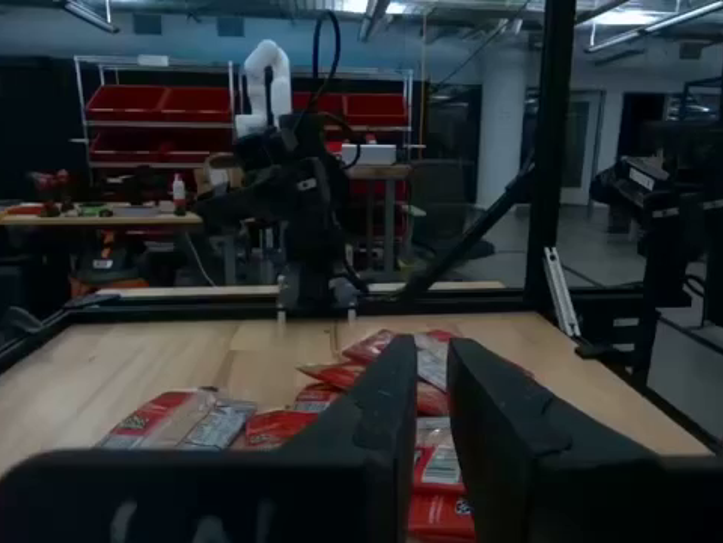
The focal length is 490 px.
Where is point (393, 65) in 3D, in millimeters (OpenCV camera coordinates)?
(310, -1936, 4585)

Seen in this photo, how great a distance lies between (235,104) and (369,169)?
1.665 meters

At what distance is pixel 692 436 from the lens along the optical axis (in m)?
0.434

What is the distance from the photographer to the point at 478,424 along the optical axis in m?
0.079

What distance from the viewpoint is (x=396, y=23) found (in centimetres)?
455.1

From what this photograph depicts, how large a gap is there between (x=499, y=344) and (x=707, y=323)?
3.057m

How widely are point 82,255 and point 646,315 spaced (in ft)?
9.046

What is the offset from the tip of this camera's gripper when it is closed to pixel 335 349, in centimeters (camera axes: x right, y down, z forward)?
(-5.1, 8.2, 53.7)

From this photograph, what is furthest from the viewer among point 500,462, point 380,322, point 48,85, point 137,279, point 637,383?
point 48,85

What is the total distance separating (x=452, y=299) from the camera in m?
0.794

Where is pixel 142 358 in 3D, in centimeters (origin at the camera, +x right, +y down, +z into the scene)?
(-27.1, 10.8, 62.1)

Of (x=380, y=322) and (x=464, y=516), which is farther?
(x=380, y=322)

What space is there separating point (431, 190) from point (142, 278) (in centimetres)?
202.3

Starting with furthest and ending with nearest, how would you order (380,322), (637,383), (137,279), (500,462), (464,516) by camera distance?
1. (137,279)
2. (380,322)
3. (637,383)
4. (464,516)
5. (500,462)

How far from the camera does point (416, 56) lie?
180.61 inches

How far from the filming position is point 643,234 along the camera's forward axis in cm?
78.0

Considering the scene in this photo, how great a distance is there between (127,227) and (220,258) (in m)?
0.743

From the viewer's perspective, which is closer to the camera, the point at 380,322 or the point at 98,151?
the point at 380,322

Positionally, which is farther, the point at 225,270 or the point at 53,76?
the point at 53,76

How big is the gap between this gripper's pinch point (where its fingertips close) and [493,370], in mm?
25

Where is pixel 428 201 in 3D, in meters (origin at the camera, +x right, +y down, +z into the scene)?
(0.496, -0.515, 3.571)

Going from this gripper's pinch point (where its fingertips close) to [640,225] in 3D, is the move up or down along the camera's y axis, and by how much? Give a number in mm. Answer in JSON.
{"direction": "up", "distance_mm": 95}

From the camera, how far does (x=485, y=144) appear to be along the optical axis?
4674mm

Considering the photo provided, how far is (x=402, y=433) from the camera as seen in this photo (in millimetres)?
67

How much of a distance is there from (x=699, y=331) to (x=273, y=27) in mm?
4223

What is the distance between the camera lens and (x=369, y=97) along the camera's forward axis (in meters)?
4.050

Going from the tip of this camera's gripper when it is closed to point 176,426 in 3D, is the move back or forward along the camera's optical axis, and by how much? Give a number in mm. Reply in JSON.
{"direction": "forward", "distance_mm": 340}
